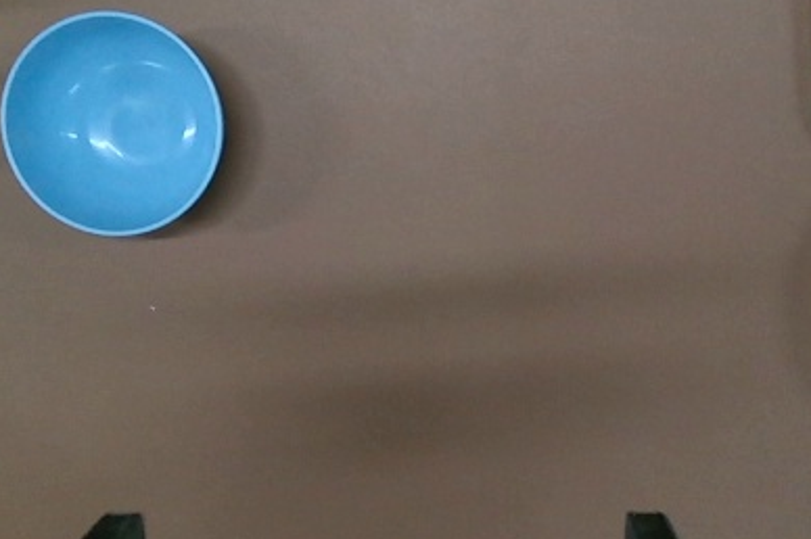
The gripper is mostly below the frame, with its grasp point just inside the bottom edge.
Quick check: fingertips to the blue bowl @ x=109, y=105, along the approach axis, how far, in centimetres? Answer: Approx. 36.6 cm
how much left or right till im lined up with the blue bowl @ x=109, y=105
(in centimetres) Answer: Left: 20.2 cm
